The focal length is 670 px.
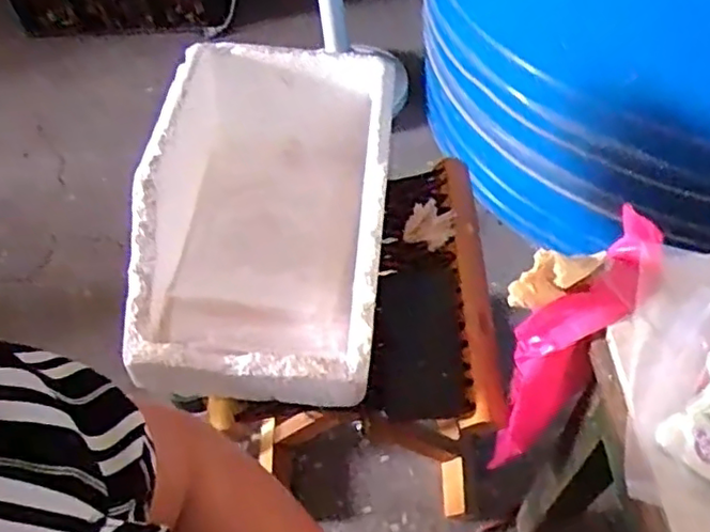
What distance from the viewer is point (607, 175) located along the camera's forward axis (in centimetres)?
94.1

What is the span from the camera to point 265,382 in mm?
588

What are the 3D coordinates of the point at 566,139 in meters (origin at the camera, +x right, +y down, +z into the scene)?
(0.292, -0.175, 0.924)

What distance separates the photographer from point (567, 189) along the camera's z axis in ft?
3.297

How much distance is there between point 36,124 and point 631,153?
1.064 metres

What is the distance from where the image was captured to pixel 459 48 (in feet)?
3.499

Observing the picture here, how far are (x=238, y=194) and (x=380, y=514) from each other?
0.444 metres

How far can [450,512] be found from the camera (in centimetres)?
82.9

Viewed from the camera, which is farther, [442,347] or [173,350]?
[442,347]

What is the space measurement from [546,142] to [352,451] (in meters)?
0.512

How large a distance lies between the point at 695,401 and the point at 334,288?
1.109 feet

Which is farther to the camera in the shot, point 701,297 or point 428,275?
point 428,275

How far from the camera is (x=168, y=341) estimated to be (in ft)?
1.928

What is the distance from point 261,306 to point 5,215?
0.906 meters

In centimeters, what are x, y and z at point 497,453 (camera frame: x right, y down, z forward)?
(13.9, 18.3, 65.0)

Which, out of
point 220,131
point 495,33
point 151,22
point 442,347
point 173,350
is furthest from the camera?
point 151,22

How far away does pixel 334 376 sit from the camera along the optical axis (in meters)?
0.576

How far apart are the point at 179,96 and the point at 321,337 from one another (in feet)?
0.865

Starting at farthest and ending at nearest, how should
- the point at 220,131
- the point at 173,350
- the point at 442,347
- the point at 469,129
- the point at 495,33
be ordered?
the point at 469,129 > the point at 495,33 > the point at 220,131 > the point at 442,347 > the point at 173,350

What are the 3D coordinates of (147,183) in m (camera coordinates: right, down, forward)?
(-0.184, -0.073, 0.590)

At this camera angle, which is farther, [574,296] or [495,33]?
[495,33]

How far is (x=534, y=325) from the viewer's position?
50.1 cm

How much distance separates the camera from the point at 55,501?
0.715 feet
